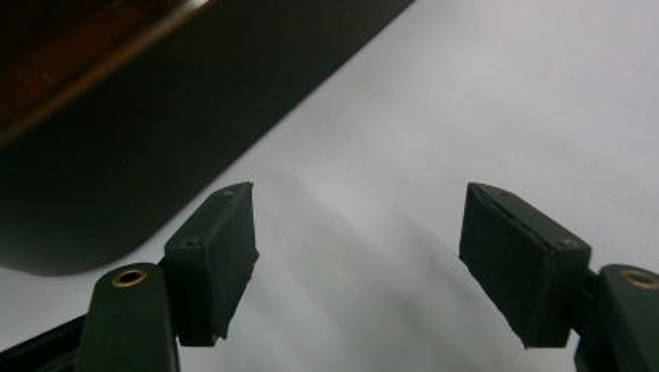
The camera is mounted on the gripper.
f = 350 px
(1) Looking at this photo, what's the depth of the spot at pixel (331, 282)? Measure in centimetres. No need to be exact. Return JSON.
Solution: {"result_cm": 12}
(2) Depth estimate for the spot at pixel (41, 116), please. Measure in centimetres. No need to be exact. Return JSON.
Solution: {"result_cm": 8}
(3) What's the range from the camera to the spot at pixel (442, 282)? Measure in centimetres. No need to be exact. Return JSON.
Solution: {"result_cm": 12}
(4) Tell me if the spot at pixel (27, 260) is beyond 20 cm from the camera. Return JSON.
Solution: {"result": false}
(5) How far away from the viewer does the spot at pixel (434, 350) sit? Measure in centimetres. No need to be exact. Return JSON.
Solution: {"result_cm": 11}
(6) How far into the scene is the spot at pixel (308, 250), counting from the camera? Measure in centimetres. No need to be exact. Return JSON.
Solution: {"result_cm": 12}
